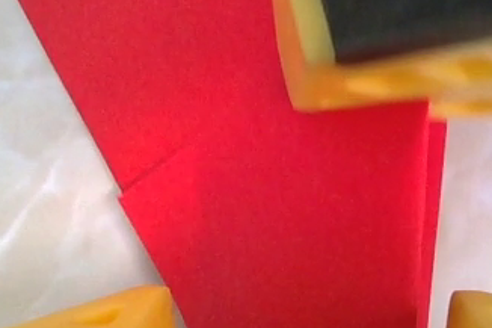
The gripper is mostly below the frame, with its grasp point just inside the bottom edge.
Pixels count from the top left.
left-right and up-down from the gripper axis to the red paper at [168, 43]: 3.0 cm left, then 2.9 cm up
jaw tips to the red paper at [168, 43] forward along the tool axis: 4.6 cm
